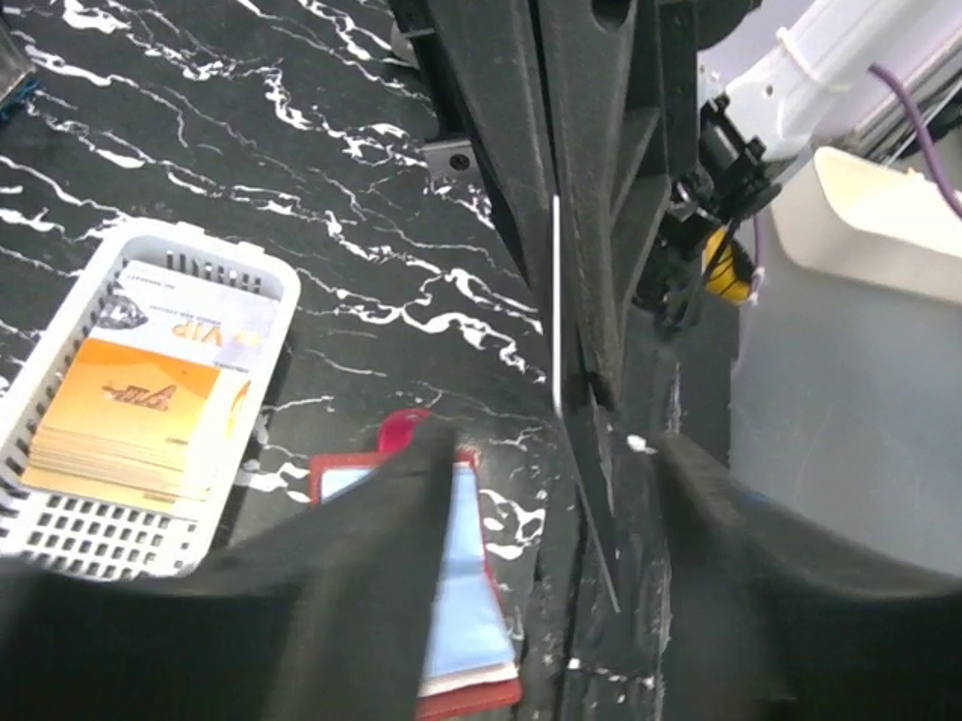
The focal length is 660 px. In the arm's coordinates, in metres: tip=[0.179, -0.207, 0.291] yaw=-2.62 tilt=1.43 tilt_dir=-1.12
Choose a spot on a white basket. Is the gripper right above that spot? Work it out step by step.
White basket: at (99, 540)
Where the gripper would land: (550, 442)
Offset right in the image ≈ -0.130 m
Offset up in the image ≈ 0.029 m (as if seen from straight overhead; perspective puts the point's pixel below the landing spot)
Image right, in the arm's axes = (cos(yaw), sin(yaw)) = (cos(-2.62), sin(-2.62)) = (-0.867, -0.498)
Image up, in the arm's axes = (-sin(yaw), cos(yaw)) = (0.498, -0.867)
Move = offset right × image right + offset up × image up = -0.130 × (-0.867, -0.498) + 0.029 × (0.498, -0.867) = (0.127, 0.040) m
Target = tip + move = (0.179, -0.207) + (0.127, 0.040) = (0.306, -0.167) m
Length of the move = √(0.127² + 0.040²) = 0.133 m
Lined up (within 0.02 m)? 0.133 ≥ 0.02, so no
